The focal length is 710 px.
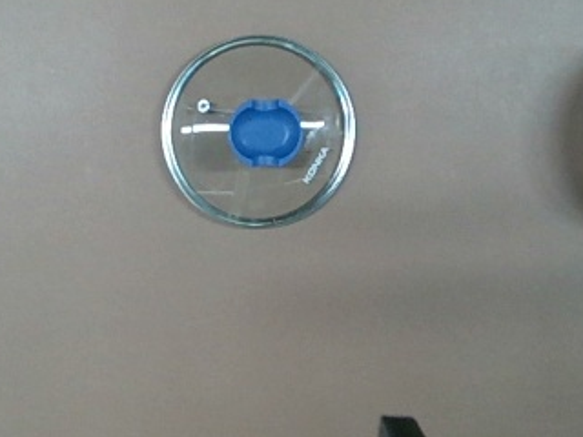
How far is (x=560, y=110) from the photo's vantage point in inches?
26.64

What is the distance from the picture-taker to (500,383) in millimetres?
699

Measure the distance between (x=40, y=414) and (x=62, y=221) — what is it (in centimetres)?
18.2

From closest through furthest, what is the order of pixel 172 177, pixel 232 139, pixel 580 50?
pixel 232 139 → pixel 172 177 → pixel 580 50

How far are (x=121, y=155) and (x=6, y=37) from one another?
0.479 feet

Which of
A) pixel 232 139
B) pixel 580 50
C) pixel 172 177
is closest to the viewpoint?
pixel 232 139

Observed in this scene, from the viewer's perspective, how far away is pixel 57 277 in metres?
0.63

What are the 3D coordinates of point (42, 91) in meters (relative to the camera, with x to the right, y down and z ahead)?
(-0.222, -0.113, 0.606)

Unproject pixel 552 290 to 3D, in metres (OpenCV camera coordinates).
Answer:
(0.244, 0.067, 0.696)

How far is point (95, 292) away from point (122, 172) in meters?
0.11

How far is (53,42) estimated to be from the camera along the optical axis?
603 millimetres

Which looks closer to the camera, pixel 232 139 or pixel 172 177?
pixel 232 139

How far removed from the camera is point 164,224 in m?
0.64

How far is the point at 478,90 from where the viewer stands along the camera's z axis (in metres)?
0.66

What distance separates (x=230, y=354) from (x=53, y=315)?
166 mm

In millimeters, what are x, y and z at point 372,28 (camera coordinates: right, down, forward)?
(72, -172, 643)

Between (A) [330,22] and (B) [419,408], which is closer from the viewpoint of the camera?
(A) [330,22]

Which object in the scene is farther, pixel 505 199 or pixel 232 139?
pixel 505 199

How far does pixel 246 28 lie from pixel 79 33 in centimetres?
15.0

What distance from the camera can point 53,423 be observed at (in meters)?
0.64

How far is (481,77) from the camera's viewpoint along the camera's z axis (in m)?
0.66

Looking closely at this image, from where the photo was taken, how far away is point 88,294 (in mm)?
633

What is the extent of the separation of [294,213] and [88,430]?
27.8cm
